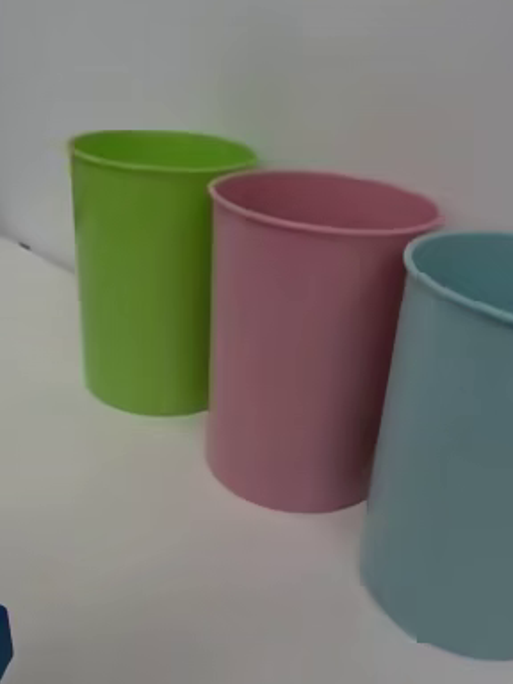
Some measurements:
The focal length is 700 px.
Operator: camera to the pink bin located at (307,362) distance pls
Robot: It's 0.473 metres away.
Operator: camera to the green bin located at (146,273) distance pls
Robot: It's 0.578 metres away.
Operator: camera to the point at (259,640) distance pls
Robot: It's 0.409 metres away.
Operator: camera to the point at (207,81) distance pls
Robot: It's 0.682 metres away.
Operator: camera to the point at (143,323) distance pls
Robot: It's 0.599 metres away.
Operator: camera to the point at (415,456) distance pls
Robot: It's 0.389 metres away.
